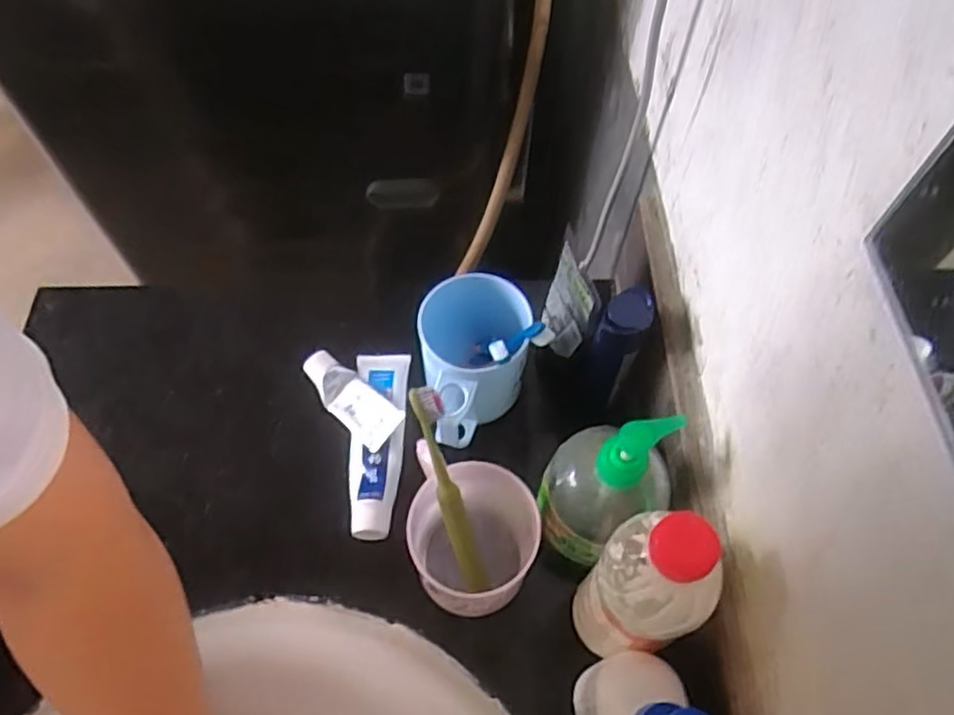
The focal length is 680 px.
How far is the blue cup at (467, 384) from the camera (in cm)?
52.5
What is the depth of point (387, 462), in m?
0.536
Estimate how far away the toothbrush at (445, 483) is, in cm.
43.9
